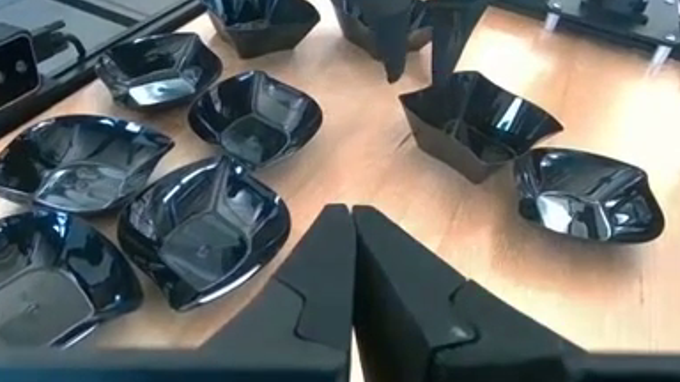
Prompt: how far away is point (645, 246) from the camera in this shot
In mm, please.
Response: 387 millimetres

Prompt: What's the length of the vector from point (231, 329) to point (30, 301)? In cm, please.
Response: 24.1 centimetres

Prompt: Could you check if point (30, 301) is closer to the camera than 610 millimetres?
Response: yep

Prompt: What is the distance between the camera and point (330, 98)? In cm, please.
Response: 45.5 centimetres

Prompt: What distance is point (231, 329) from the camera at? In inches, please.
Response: 2.5 inches

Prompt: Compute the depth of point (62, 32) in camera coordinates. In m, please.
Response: 0.403 metres

